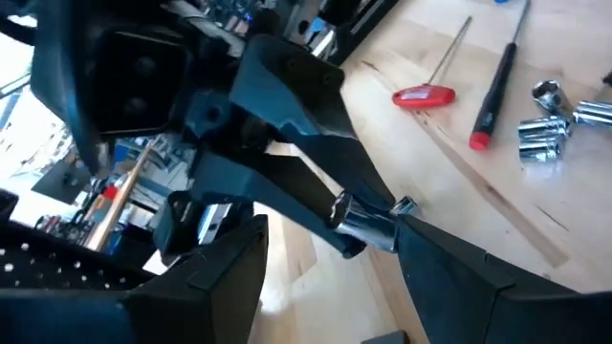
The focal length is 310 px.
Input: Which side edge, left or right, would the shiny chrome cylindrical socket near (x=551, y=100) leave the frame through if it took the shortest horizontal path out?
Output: right
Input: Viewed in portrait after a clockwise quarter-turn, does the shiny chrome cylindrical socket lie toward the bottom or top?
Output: bottom
